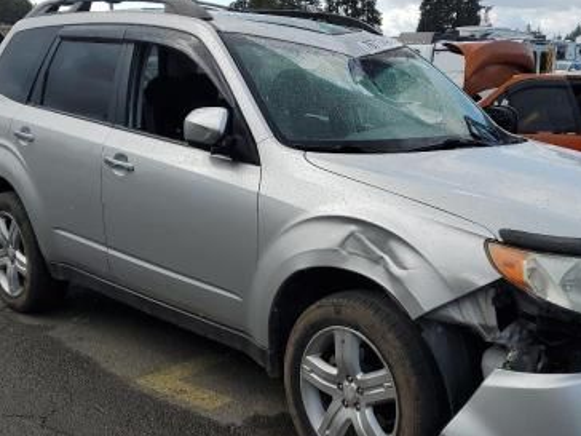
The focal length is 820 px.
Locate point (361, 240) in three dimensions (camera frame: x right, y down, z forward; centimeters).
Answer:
(26, 8, 297)

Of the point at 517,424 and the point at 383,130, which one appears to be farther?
the point at 383,130

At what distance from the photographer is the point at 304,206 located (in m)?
3.23

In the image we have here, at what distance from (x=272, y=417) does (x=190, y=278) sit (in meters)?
0.76

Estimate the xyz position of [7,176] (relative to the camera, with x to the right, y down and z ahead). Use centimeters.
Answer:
(-168, -24, 504)

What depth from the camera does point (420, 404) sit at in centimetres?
275

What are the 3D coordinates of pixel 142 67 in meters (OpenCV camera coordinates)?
(-0.74, -0.76, 4.28)

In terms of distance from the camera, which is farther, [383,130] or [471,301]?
[383,130]

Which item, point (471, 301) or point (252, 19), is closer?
point (471, 301)

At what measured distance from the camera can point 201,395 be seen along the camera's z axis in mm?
4086

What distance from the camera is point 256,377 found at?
4.31 metres

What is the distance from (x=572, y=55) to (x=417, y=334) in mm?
35157

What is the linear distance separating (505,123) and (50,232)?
278 centimetres

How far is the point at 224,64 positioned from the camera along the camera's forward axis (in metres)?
3.79

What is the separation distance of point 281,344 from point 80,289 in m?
2.79

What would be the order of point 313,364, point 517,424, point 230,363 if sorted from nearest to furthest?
point 517,424 → point 313,364 → point 230,363

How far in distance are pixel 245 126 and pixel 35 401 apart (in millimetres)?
1712

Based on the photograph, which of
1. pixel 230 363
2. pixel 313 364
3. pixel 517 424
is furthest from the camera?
pixel 230 363

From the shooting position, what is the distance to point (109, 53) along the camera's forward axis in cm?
451

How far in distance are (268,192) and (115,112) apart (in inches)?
52.1

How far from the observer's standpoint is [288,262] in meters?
3.25

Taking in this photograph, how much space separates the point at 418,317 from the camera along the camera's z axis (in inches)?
108

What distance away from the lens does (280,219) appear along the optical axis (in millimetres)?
3316
